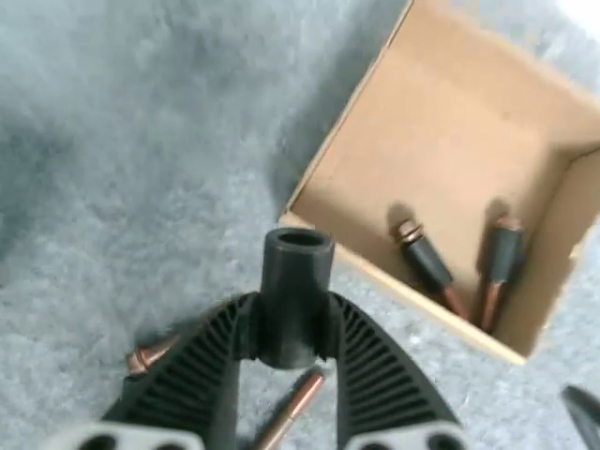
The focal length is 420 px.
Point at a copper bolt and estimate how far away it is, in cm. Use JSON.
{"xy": [284, 419], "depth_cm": 25.3}
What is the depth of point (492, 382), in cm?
27.1
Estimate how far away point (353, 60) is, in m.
0.28
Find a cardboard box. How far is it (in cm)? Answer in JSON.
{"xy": [457, 128], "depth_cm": 28.3}
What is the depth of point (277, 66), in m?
0.28
